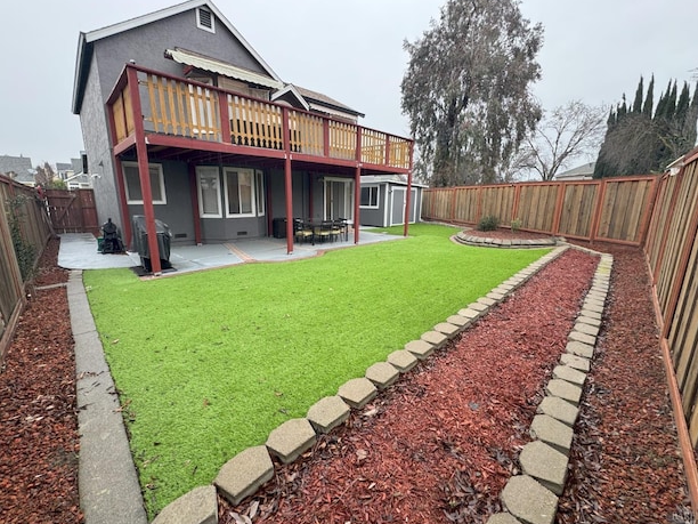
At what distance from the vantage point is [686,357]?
215cm

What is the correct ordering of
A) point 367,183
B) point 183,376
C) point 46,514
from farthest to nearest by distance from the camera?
point 367,183
point 183,376
point 46,514

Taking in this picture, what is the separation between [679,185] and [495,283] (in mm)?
3041

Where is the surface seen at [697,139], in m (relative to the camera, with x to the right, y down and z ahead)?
(22.42, -7.86, 19.07)

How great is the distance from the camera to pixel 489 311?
13.6 ft

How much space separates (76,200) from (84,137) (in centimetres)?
299

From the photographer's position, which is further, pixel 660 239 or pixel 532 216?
pixel 532 216

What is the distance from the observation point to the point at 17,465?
172 centimetres

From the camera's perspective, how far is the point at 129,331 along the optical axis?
3435 millimetres

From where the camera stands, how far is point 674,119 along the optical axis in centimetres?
2047

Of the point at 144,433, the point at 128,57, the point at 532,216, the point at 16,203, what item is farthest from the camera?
the point at 532,216

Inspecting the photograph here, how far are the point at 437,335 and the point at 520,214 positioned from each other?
34.0 feet

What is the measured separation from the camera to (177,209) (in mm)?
9053

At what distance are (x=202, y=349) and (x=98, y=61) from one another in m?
9.29

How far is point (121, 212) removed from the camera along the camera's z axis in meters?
8.04

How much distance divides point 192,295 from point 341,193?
10.1 metres

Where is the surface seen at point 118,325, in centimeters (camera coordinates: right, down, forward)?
(-283, 78, 359)

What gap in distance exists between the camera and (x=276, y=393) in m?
2.36

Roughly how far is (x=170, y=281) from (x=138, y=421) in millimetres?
3836

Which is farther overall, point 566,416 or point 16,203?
point 16,203

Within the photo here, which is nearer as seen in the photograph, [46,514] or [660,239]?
[46,514]

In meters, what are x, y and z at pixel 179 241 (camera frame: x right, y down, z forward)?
(-5.32, -0.65, 9.21)

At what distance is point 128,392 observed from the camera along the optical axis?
7.80ft
